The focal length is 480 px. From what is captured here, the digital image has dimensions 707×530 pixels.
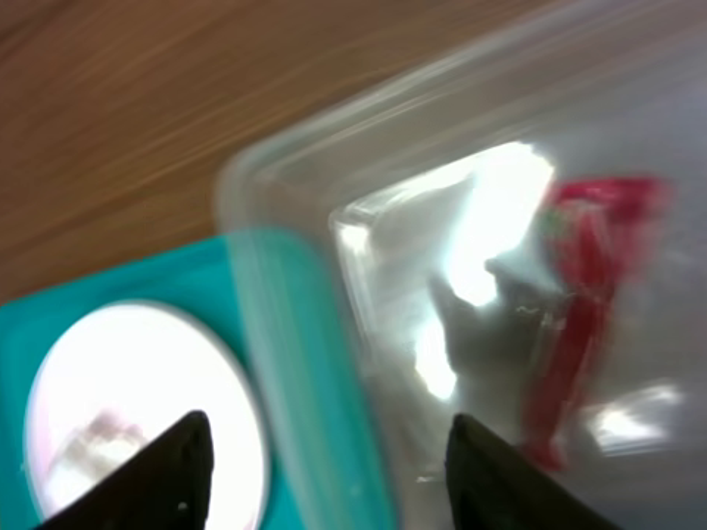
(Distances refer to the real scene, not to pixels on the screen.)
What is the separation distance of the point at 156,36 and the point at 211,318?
0.201 metres

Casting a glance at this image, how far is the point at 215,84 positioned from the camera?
31.0 centimetres

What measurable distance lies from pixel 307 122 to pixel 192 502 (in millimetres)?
242

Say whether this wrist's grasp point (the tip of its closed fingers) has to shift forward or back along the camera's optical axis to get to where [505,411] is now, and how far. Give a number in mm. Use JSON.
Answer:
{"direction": "forward", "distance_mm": 154}

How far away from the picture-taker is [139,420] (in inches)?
12.50

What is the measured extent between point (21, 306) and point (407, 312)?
0.290 m

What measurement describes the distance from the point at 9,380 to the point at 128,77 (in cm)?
25.3

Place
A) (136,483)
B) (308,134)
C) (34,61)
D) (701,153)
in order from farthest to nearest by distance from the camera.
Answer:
(34,61) → (308,134) → (701,153) → (136,483)

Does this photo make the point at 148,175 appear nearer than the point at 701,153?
No

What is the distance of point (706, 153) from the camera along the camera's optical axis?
22.6cm

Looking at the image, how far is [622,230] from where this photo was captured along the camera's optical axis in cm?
23.5

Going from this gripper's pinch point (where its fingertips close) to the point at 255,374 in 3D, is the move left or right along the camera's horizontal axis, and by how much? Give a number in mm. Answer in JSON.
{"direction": "left", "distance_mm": 56}

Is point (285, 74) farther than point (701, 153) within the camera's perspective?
Yes

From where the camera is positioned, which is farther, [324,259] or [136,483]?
[324,259]

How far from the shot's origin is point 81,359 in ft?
1.054

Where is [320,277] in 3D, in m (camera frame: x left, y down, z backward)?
(0.019, 0.007, -0.272)

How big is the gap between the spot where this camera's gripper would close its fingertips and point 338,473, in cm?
20.1

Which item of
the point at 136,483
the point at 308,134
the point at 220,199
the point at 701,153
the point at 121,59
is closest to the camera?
the point at 136,483

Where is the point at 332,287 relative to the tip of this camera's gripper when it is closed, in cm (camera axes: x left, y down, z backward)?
(0.7, -2.2, -17.3)

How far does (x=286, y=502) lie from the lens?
0.290 metres

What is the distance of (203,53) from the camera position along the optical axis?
12.31 inches

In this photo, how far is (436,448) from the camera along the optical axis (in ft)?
0.848

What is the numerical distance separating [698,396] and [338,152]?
0.215 meters

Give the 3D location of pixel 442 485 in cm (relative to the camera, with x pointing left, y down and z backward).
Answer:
(-4.7, 11.8, -25.8)

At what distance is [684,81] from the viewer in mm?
228

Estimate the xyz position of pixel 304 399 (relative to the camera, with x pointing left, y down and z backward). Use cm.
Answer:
(3.0, 8.0, -28.3)

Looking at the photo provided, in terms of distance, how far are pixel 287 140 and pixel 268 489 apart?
0.702 ft
